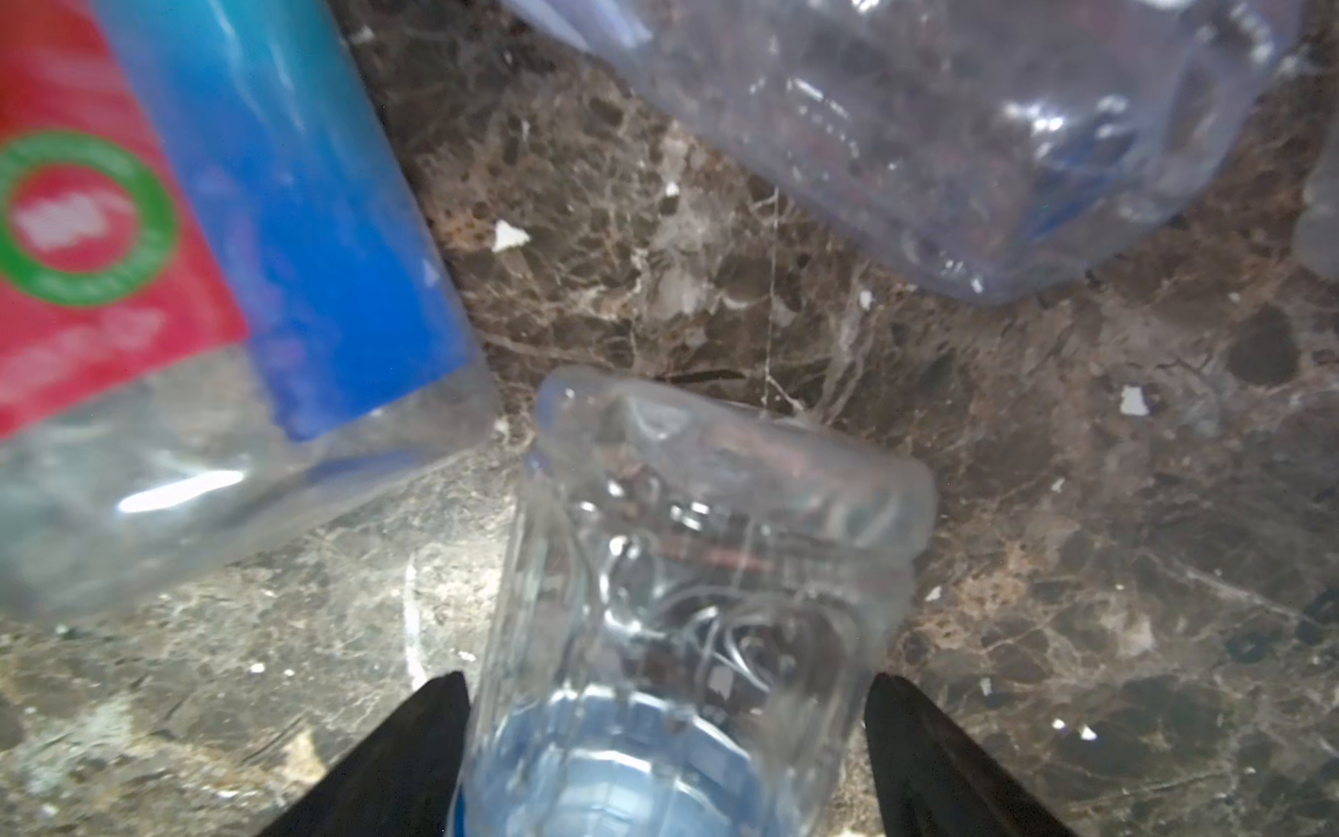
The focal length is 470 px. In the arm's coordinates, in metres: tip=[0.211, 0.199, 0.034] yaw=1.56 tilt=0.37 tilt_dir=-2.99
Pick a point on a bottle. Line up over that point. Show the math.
Bottle: at (997, 137)
Spot straight below the gripper: (664, 635)
Offset right in the picture ≈ 0.046 m
Offset up in the picture ≈ 0.090 m
Picture right, in the arm's axes = (cos(yaw), sin(yaw)) = (cos(1.56), sin(1.56)) = (0.011, 1.000)
Picture up, in the arm's axes = (-sin(yaw), cos(yaw)) = (-1.000, 0.011)
Move = offset right × picture right + offset up × picture up = 0.046 × (0.011, 1.000) + 0.090 × (-1.000, 0.011) = (-0.089, 0.047) m
Target = tip + move = (0.211, 0.199) + (-0.089, 0.047) = (0.122, 0.246) m
Length of the move = √((-0.089)² + 0.047²) = 0.101 m
Lined up before the move (within 0.02 m)? 0.101 ≥ 0.02, so no
